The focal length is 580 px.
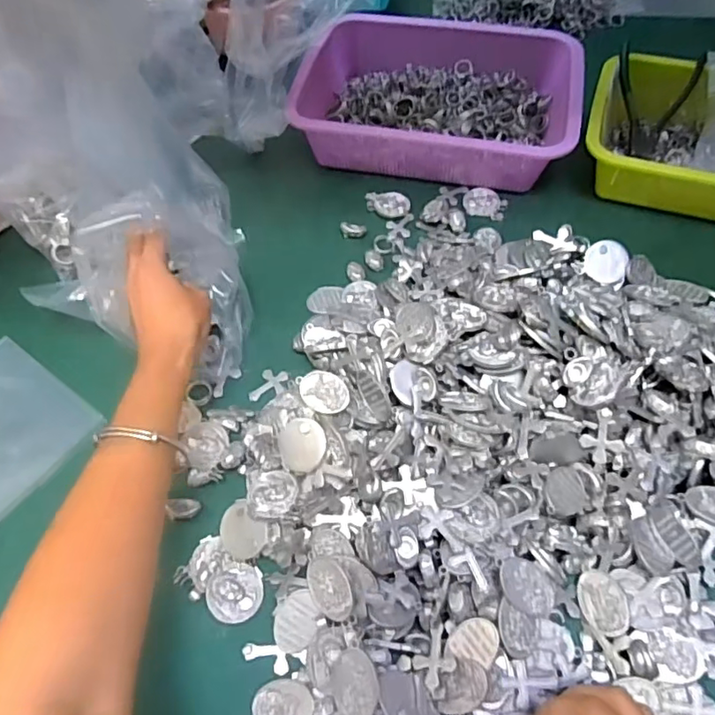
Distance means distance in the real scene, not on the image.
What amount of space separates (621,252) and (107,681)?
1.640 feet

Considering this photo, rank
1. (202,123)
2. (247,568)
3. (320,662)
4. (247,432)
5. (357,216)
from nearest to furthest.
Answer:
(320,662) → (247,568) → (247,432) → (357,216) → (202,123)

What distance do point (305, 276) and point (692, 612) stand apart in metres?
0.415

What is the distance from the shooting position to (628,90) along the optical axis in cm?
63.2

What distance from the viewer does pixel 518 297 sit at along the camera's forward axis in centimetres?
47.6

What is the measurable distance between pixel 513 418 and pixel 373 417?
104 millimetres

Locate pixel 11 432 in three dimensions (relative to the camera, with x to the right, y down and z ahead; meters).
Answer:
(-0.302, 0.064, 0.500)

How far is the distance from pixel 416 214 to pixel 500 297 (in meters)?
0.186

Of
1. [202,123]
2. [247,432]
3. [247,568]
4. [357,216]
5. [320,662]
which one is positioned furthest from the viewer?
[202,123]

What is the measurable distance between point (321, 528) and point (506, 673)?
0.481ft

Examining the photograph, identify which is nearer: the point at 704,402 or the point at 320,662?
the point at 320,662

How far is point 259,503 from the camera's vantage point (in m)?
0.410

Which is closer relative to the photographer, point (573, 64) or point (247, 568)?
point (247, 568)

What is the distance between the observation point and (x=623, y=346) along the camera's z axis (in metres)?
0.442

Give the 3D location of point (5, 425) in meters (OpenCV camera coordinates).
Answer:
(-0.308, 0.058, 0.500)

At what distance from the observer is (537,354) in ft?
1.474

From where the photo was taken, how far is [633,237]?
1.934 ft

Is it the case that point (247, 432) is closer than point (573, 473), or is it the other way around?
point (573, 473)

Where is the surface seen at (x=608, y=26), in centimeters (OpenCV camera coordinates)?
(35.5, -47.0, 81.5)

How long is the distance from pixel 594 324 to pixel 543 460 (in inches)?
4.27

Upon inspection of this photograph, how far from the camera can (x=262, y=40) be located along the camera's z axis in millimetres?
562

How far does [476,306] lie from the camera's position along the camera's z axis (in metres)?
0.466

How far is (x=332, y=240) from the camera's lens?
60.5cm
